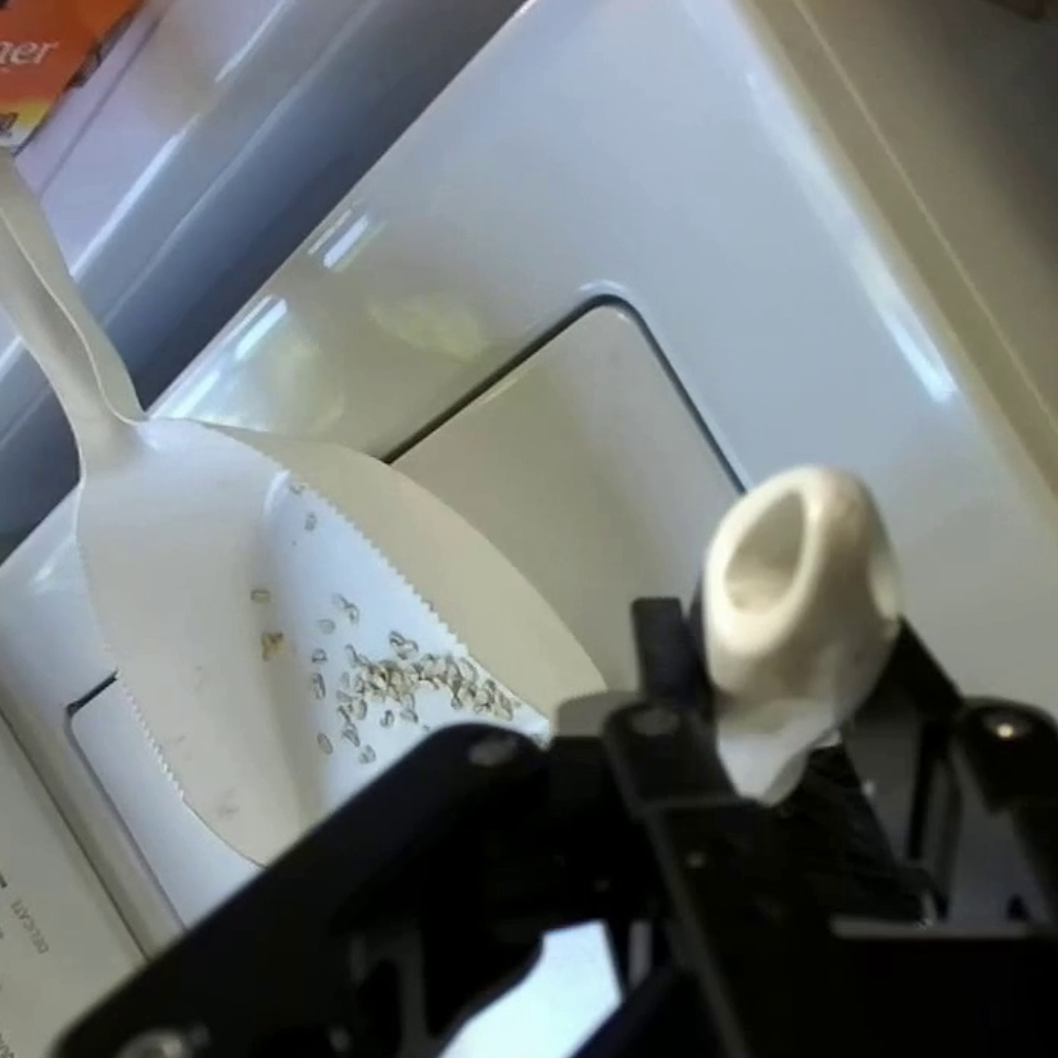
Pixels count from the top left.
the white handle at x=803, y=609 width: 3 centimetres
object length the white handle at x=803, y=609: 4 centimetres
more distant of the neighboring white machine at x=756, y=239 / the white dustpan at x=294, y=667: the white dustpan
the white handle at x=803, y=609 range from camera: 15 centimetres
